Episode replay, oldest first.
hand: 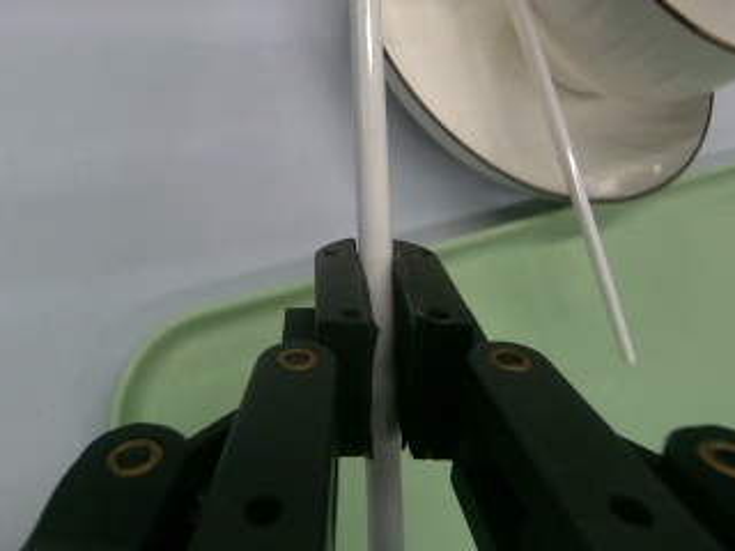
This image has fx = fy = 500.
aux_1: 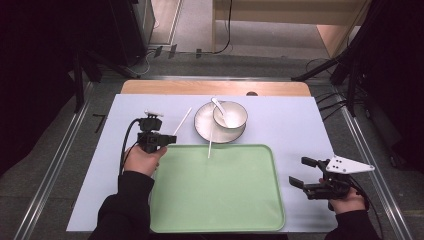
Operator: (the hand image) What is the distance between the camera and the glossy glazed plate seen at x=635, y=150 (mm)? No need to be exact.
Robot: 238 millimeters
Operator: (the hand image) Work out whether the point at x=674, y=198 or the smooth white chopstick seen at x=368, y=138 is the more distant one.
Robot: the point at x=674, y=198
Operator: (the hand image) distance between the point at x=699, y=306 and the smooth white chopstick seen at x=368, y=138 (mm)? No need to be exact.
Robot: 221 millimeters
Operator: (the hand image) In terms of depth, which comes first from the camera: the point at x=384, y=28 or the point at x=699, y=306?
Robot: the point at x=384, y=28
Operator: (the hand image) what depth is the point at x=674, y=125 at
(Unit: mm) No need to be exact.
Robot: 238 millimeters
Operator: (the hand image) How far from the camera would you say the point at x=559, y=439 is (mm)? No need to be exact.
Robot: 60 millimeters
